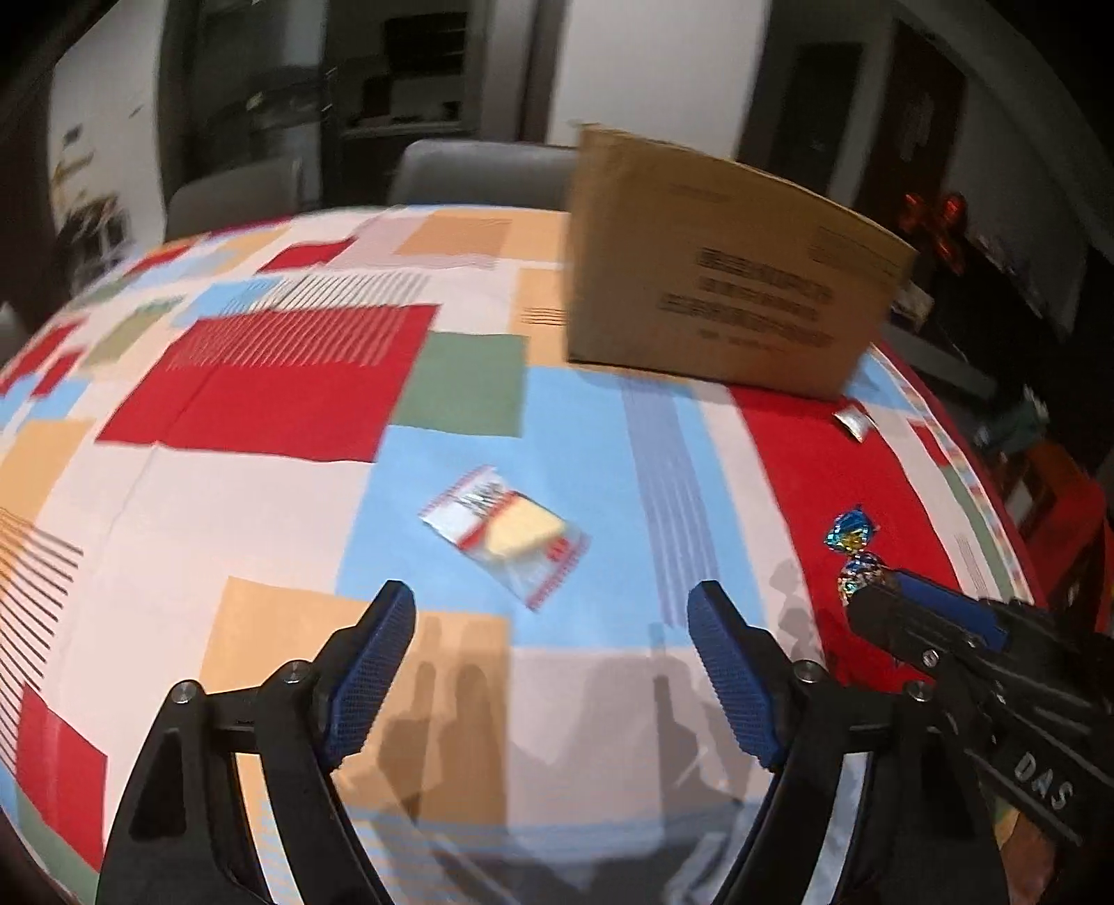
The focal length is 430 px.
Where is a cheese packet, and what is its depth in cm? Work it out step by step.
Location: (496, 526)
Endpoints: (478, 562), (530, 499)
Size in pixels = sqrt((530 - 478)^2 + (562 - 499)^2) = 82 px
Physical size: about 3.6 cm
Depth = focal length * physical size / size in pixels = 430 * 3.6 / 82 = 18.9 cm
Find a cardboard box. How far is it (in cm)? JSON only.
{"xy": [702, 265], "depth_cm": 21.9}
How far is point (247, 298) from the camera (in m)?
0.315
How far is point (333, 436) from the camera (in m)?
0.208
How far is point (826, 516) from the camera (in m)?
0.213
